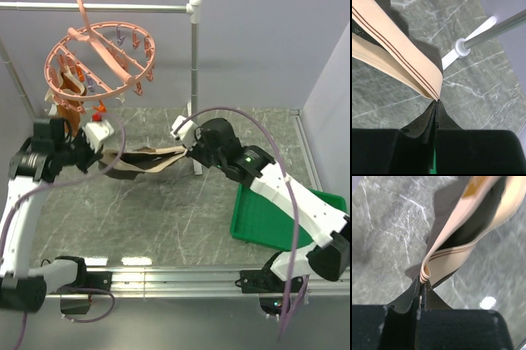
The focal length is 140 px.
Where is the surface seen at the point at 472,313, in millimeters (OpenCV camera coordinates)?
(8, 12, 33)

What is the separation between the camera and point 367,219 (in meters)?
0.47

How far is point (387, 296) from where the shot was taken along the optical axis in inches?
17.43

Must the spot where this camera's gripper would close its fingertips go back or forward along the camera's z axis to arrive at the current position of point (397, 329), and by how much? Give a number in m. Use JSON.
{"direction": "back", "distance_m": 0.100}

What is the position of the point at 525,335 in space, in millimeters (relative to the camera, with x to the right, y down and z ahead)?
(219, 185, 373)

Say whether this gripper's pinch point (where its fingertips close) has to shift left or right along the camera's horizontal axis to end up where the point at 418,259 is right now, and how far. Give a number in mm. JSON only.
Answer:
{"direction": "left", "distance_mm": 46}

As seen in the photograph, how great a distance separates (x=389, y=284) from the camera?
1.456 feet

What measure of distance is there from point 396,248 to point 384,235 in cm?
6.4

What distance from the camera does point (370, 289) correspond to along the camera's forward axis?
45.4 cm

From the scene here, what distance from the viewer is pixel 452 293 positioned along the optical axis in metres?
0.41

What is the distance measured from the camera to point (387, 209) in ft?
1.51

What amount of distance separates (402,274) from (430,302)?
37.2 centimetres

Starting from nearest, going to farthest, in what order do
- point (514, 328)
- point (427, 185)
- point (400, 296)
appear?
point (400, 296) → point (514, 328) → point (427, 185)

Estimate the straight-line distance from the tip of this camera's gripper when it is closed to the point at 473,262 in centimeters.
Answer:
28.0

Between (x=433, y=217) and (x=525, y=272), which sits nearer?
(x=525, y=272)

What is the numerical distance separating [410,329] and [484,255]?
0.37 meters

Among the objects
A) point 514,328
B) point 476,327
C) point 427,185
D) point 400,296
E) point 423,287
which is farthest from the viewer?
point 427,185

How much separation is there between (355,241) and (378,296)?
8.28 inches

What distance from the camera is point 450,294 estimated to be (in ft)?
1.34

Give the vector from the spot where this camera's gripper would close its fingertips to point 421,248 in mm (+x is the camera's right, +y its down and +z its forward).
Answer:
(-37, -61, 284)

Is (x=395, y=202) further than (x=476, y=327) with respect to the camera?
Yes

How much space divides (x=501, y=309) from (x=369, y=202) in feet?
1.75

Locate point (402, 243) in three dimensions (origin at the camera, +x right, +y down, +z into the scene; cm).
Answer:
(-11.7, -6.1, 44.4)

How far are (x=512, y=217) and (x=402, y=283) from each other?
0.36 meters

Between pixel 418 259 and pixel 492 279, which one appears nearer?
pixel 492 279

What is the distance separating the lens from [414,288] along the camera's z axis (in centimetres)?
10.7

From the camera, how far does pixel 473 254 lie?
40.5 cm
